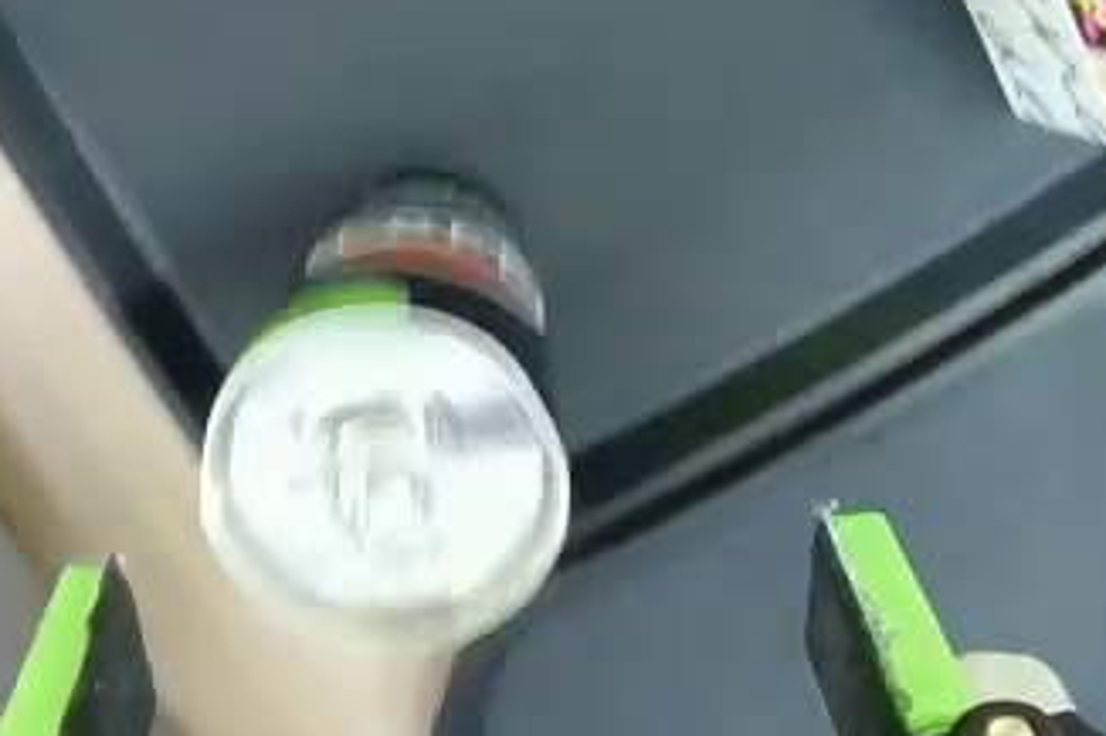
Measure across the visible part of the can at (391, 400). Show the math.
Physical size ≈ 4.7 cm
Edge pixels: (263, 336), (569, 489)
Size in the image = √((569 − 263)² + (489 − 336)²) = 342 px
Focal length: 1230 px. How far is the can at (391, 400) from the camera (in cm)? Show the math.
Distance from the camera = focal length × physical size / size in the image = 1230 × 4.7 / 342 = 16.9 cm
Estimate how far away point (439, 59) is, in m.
0.27
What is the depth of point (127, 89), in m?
0.27
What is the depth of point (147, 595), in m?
0.30
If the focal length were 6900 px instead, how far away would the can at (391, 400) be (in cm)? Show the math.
Distance from the camera = focal length × physical size / size in the image = 6900 × 4.7 / 342 = 94.8 cm
